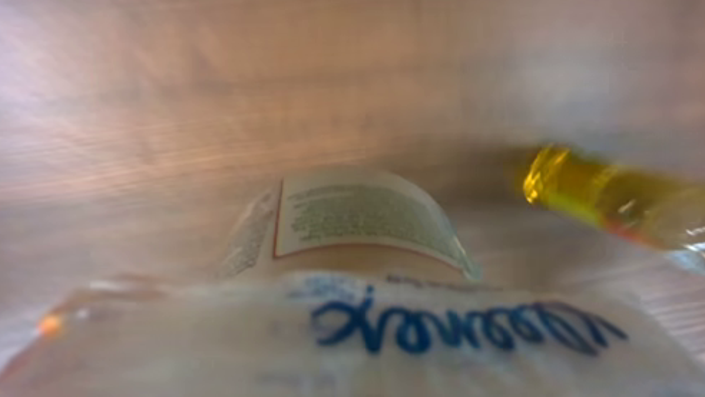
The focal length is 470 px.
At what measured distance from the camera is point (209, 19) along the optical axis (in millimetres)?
258

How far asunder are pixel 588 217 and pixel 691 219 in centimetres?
6.5

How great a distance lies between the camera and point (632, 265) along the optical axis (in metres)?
0.370

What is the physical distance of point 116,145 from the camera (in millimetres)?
265

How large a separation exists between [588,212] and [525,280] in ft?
0.310

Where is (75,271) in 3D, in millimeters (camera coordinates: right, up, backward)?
(-164, -43, -279)

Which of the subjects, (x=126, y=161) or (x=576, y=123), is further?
(x=576, y=123)

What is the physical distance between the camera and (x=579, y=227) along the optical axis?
1.142 feet

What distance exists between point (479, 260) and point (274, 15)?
21.5 centimetres

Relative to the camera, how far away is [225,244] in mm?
292

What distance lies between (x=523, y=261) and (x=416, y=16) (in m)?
0.193

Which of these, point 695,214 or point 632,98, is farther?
point 632,98

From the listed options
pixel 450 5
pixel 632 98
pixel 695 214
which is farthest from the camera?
pixel 632 98

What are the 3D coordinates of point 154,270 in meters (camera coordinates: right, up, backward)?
(-0.121, -0.044, -0.288)

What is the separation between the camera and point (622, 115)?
0.330 m

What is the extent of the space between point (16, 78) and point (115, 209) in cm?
8.4

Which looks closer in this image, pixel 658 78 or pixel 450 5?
pixel 450 5

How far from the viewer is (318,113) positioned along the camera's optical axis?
0.284 m

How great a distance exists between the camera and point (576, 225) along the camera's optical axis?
0.347 metres

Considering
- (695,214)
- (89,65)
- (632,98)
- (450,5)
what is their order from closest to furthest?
(695,214), (89,65), (450,5), (632,98)

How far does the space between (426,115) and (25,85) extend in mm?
226

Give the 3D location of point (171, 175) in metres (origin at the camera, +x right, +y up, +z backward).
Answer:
(-0.106, 0.013, -0.275)

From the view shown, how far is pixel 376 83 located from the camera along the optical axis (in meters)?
0.287
